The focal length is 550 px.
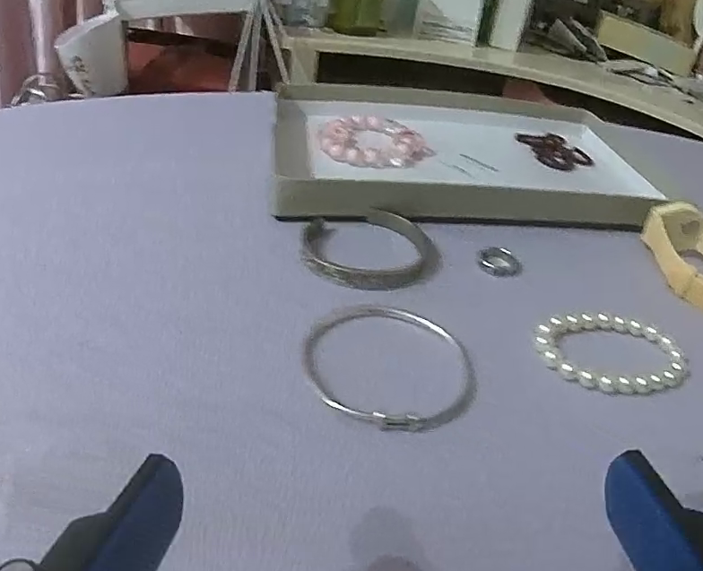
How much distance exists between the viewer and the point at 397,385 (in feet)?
0.731

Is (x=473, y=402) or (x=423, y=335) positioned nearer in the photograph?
(x=473, y=402)

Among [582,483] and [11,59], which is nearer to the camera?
[582,483]

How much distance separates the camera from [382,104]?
474mm

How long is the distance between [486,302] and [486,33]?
0.806 meters

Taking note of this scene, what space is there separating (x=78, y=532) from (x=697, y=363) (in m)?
0.284

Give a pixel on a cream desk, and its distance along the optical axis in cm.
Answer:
[488, 54], 84.7 cm

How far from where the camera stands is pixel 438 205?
1.063 feet

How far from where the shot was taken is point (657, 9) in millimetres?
1076

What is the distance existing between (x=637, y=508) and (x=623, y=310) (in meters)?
0.214

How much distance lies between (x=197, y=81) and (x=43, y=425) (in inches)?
27.37

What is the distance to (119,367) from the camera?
21.8cm

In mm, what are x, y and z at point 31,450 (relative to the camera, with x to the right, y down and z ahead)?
(-124, 61, 178)

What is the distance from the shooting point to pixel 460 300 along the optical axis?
0.273m

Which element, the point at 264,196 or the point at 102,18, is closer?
the point at 264,196

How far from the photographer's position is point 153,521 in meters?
0.093

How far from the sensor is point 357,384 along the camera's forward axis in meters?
0.222

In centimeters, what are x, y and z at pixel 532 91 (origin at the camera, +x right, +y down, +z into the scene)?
(30.2, -33.5, 86.6)
